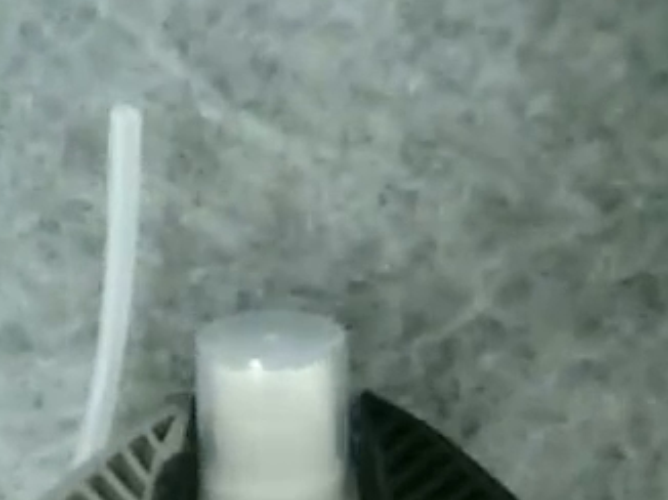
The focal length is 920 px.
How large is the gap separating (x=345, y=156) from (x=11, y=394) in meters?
0.053

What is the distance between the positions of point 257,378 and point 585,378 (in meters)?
0.043

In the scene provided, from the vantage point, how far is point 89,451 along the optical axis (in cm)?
12.1

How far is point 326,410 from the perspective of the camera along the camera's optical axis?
4.56 inches

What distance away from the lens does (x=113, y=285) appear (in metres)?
0.115

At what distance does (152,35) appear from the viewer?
0.107 meters

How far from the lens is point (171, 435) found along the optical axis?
116 millimetres

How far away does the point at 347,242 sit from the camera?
11.4 cm

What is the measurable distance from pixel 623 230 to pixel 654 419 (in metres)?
0.027

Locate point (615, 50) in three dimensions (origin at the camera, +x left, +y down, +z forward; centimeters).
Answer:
(-3.2, -2.3, 10.9)

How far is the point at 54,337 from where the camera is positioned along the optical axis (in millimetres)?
116

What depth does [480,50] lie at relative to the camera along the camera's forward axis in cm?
10.8

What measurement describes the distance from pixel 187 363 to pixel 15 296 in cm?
2.3

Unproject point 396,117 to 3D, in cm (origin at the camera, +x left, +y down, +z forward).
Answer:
(-0.7, -1.5, 11.0)

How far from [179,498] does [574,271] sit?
0.057 meters

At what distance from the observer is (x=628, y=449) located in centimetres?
12.4

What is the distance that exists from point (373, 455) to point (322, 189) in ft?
0.108

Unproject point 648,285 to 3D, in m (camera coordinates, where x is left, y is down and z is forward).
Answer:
(-0.040, 0.005, 0.117)
